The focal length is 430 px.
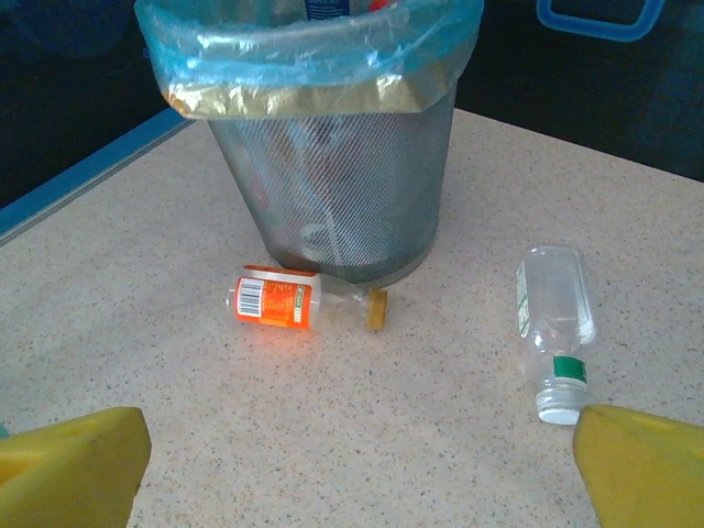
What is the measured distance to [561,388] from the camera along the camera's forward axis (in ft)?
1.14

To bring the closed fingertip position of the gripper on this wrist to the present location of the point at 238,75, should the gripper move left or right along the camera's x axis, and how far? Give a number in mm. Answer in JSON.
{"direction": "left", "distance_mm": 73}

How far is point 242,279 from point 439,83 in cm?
25.4

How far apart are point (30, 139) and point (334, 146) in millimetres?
589

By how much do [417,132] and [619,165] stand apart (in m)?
0.38

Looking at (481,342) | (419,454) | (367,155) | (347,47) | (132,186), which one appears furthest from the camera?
(132,186)

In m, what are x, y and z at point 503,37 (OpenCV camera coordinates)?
(0.201, -0.309, 0.572)

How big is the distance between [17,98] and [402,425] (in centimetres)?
69.0

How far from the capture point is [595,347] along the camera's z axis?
1.348 ft

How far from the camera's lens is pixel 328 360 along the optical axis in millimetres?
429

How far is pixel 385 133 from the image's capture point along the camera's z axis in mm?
317

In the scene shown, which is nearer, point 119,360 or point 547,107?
point 119,360

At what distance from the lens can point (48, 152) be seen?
67.3cm

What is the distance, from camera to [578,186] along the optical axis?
1.801 feet

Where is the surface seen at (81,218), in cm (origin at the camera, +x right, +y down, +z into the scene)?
(-38.5, -7.1, 60.5)

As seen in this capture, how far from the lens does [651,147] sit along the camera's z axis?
54.4cm

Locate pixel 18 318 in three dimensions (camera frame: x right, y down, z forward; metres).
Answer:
(-0.395, 0.059, 0.501)

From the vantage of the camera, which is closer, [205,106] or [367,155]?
[205,106]

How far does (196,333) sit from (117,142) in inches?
18.61

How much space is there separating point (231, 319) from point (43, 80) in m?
0.49

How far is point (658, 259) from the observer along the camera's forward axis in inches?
18.41

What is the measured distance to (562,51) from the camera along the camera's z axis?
53.7cm

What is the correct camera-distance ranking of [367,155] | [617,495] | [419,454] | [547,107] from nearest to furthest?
1. [617,495]
2. [367,155]
3. [419,454]
4. [547,107]

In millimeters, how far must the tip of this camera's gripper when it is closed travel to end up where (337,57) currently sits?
225

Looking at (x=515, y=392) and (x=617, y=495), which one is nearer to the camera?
(x=617, y=495)

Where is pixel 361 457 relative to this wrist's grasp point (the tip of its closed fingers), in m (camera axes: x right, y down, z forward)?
(0.005, 0.127, 0.275)

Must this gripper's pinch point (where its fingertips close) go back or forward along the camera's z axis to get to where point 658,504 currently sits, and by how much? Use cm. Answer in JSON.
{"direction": "back", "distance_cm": 2.4}
